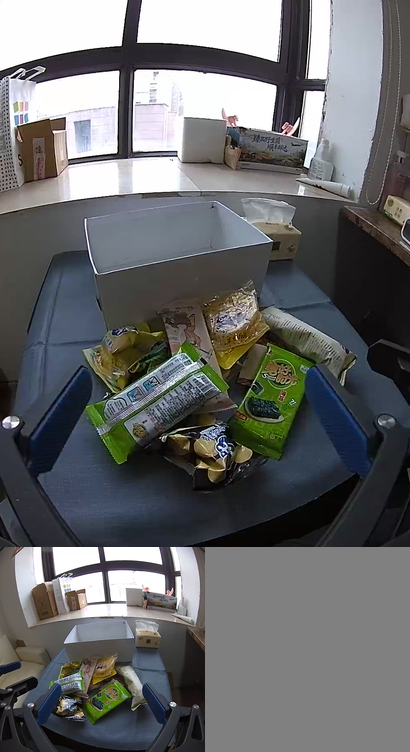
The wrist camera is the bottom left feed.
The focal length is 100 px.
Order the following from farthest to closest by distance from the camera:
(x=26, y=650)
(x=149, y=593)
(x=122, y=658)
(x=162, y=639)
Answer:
(x=26, y=650) → (x=149, y=593) → (x=162, y=639) → (x=122, y=658)

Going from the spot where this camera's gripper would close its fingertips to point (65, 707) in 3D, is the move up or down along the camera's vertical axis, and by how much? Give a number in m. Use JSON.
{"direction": "down", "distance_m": 0.114}

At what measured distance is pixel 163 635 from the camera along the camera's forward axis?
556mm

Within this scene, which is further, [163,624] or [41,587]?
[41,587]

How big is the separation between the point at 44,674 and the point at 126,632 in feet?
1.595

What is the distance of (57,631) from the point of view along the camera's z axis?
73.5 centimetres

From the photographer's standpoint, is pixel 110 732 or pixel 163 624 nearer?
pixel 110 732

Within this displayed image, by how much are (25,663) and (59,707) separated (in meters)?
1.102

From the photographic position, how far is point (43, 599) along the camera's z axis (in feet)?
2.485

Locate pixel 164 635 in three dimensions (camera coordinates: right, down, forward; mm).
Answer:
(416, -102, 550)

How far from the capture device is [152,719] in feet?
0.674

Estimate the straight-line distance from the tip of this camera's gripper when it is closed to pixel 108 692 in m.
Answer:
0.178

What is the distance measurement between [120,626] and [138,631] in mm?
106

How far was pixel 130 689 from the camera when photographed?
0.270 m

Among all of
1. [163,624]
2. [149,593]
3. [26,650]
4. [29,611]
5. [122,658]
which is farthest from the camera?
[26,650]

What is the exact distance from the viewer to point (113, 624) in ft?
1.760

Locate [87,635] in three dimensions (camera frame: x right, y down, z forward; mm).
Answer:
(-88, -87, 577)

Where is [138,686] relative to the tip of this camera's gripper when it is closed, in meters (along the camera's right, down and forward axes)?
(0.104, 0.061, 0.125)

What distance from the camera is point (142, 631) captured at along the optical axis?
477 millimetres

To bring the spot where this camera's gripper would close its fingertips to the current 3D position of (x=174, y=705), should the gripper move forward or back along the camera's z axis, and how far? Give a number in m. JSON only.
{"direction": "back", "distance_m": 0.070}

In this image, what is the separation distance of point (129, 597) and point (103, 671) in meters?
0.784

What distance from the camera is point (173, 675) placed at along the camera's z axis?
28.14 inches

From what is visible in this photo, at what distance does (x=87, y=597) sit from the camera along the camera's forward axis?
1.074m

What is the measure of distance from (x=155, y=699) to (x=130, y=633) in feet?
1.232

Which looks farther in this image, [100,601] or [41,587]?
[100,601]

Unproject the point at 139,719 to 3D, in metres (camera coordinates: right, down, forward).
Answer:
(0.113, 0.205, 0.215)

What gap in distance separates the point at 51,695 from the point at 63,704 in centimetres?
19.0
